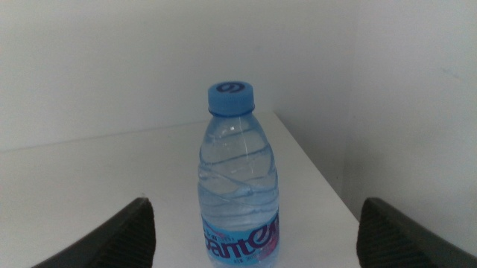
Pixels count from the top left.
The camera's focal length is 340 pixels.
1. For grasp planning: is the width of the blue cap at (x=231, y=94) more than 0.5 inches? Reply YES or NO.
YES
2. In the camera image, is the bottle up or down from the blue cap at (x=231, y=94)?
Down
